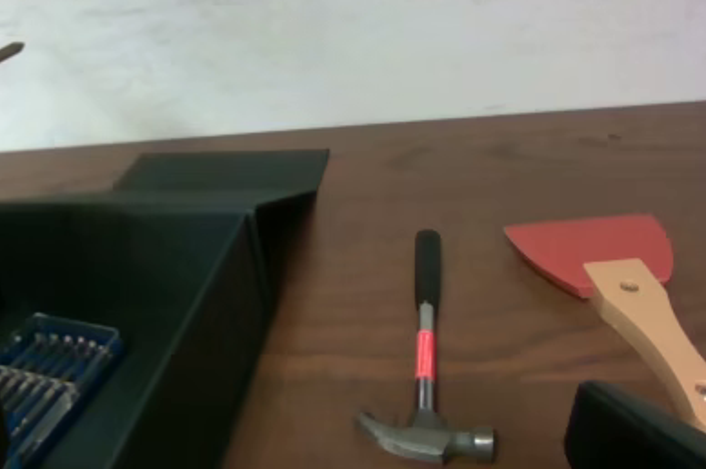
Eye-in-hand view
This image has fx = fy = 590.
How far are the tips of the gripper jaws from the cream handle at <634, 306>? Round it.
The fingertips are 29 centimeters from the cream handle at <634, 306>.
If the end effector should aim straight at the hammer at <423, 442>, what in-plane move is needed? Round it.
Adjust 6 centimeters right and 14 centimeters down.
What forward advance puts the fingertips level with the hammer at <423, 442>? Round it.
Roughly 13 centimeters.
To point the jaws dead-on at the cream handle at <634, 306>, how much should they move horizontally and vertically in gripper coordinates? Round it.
The in-plane displacement from the gripper axis to the cream handle at <634, 306> amounts to 19 centimeters right and 10 centimeters down.
